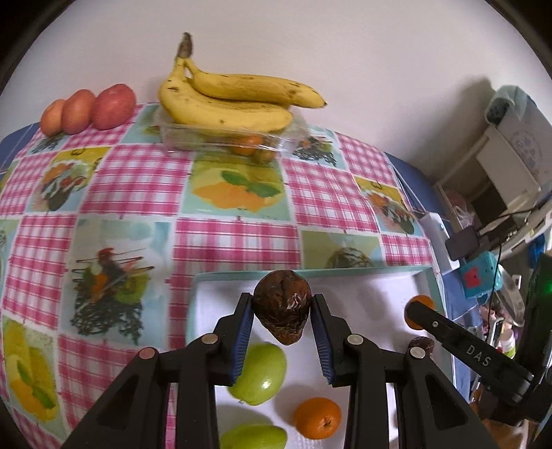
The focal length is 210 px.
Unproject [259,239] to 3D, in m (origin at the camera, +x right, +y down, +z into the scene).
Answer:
(-0.019, -0.004, 0.204)

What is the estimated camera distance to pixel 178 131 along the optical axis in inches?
7.32

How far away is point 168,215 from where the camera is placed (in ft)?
0.606

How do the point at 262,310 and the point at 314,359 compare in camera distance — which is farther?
the point at 314,359

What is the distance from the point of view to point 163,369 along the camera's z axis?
5.9 centimetres

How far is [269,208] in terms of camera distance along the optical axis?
8.85 inches

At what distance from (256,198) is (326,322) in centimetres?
17.0

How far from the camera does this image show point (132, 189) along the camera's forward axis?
0.601ft

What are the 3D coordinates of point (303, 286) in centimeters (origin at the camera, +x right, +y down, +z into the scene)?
(1.3, 2.3, 11.0)

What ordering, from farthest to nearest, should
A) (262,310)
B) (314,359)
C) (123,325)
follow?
(314,359) > (123,325) > (262,310)

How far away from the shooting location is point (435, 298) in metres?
0.225

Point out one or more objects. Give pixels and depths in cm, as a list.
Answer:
- wrinkled brown fruit [283,311]: 10.1 cm

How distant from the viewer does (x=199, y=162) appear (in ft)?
0.759

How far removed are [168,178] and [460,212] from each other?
665 mm

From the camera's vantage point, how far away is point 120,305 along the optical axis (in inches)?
5.45

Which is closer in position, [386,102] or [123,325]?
[123,325]

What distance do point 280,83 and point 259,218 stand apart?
0.175 m

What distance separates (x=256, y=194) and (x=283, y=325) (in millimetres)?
161
